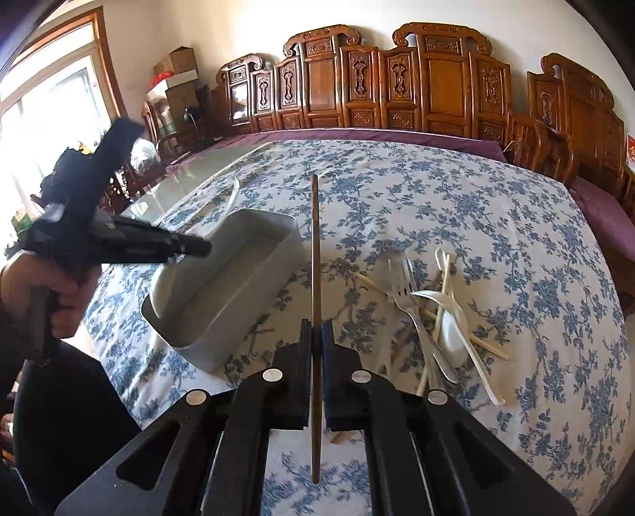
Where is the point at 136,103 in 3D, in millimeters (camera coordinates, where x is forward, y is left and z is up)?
(1332, 1577, 1444)

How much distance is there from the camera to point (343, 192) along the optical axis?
0.43 meters

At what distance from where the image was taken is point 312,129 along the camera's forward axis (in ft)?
4.20

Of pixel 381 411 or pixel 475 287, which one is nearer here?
pixel 381 411

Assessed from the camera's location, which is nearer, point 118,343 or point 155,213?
point 118,343

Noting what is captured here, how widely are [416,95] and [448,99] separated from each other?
0.17 meters

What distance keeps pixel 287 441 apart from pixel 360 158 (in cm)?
57.0

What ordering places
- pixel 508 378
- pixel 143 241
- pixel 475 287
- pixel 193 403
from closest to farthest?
pixel 193 403 < pixel 143 241 < pixel 508 378 < pixel 475 287

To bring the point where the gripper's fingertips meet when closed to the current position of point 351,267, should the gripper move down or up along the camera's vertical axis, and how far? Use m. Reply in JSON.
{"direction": "up", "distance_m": 0.037}

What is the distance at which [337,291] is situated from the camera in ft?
0.91

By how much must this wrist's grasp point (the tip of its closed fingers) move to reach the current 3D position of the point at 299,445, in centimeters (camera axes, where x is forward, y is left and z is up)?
(3.6, 1.5, -11.2)

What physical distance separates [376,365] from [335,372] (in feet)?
0.47

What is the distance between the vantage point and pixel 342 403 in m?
0.07

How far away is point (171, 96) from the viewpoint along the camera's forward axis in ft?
4.40

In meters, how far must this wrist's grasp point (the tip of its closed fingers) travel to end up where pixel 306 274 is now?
0.18

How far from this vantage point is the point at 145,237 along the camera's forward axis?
13.9 centimetres

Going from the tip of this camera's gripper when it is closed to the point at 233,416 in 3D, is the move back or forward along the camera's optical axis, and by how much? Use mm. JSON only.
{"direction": "back", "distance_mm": 72}

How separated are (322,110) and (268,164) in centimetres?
92.3

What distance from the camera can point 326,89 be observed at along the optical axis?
115.2 centimetres

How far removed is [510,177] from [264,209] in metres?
0.56

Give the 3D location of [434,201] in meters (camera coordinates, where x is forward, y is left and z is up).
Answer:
(0.374, -0.204, 0.115)

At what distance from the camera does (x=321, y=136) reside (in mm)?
1133

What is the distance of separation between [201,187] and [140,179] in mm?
1353

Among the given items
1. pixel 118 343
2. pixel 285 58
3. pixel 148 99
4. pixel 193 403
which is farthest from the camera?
pixel 148 99

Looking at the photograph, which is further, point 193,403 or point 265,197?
point 265,197

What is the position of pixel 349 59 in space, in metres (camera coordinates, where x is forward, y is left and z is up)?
(0.982, -0.184, 1.161)

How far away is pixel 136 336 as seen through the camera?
274 millimetres
